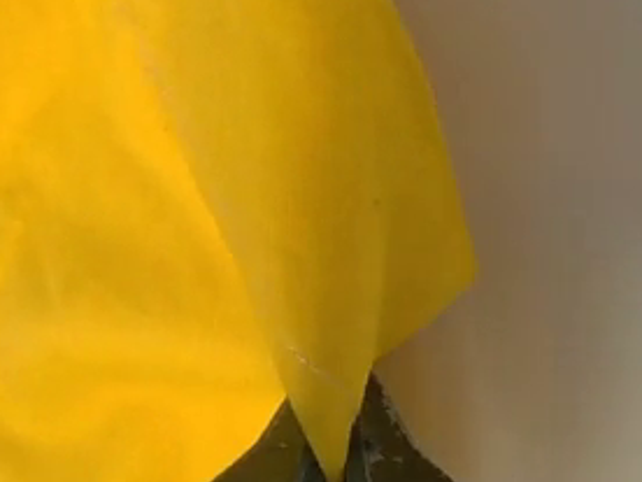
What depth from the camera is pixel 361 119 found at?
150 mm

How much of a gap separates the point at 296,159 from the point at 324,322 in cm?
2.8

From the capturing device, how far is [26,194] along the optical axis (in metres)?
0.25

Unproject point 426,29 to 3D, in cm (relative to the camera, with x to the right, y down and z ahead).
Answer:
(2.1, -4.2, 18.3)

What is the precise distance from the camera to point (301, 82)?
0.15 m

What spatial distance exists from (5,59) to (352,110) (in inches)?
5.26

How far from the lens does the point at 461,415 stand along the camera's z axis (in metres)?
0.21

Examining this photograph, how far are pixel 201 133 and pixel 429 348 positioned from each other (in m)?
0.08

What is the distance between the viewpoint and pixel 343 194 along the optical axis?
149 millimetres

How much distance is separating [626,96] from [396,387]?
94mm

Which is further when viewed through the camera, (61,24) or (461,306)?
(61,24)

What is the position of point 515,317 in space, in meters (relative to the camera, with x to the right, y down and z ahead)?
(0.040, 0.016, 0.187)

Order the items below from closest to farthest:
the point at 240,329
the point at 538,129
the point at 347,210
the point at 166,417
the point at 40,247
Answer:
the point at 347,210 → the point at 538,129 → the point at 240,329 → the point at 166,417 → the point at 40,247

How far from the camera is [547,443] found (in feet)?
0.62

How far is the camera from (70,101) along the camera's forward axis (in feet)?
0.76

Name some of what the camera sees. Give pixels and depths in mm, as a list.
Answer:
- yellow cloth (108, 161): 223 mm

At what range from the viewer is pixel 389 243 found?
151 millimetres

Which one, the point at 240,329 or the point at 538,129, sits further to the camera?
the point at 240,329
